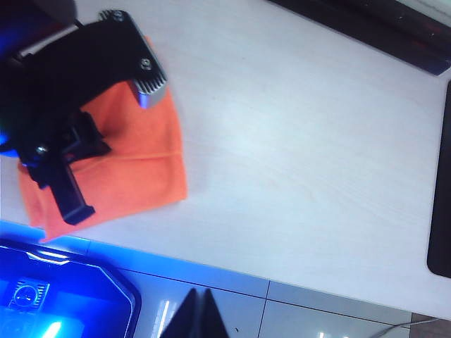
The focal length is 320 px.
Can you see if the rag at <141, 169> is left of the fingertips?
yep

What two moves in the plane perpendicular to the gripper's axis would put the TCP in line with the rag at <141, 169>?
8.6 cm to the left, 9.0 cm down

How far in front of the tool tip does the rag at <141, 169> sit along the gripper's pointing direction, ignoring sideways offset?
approximately 21.4 cm

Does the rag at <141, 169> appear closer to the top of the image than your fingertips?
yep

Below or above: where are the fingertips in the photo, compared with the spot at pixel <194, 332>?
above

